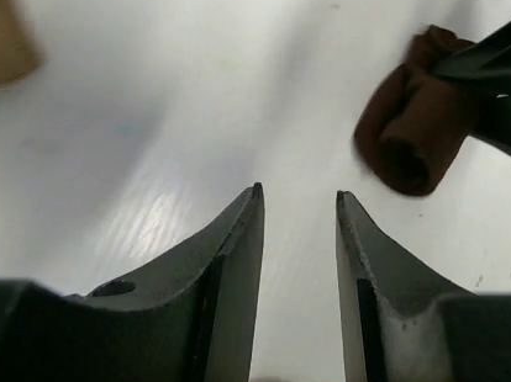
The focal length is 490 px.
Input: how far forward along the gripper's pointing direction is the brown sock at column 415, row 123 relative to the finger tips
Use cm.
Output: Approx. 8.7 centimetres.
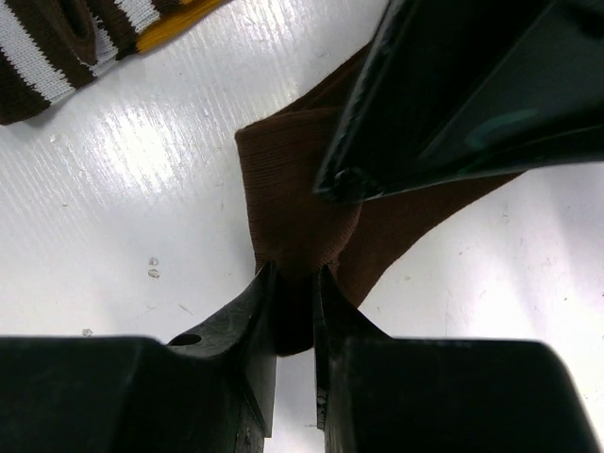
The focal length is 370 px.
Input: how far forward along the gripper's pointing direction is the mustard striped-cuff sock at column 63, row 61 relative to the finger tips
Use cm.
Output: Approx. 4.8 centimetres.
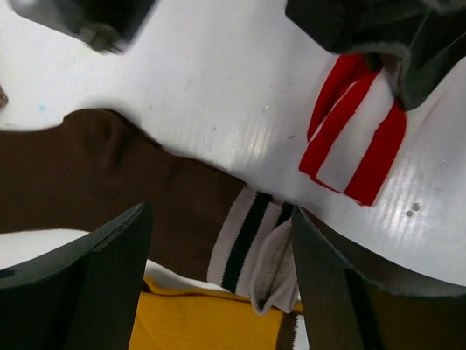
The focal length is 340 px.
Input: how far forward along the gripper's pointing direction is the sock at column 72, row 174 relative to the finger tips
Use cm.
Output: Approx. 7.4 centimetres.
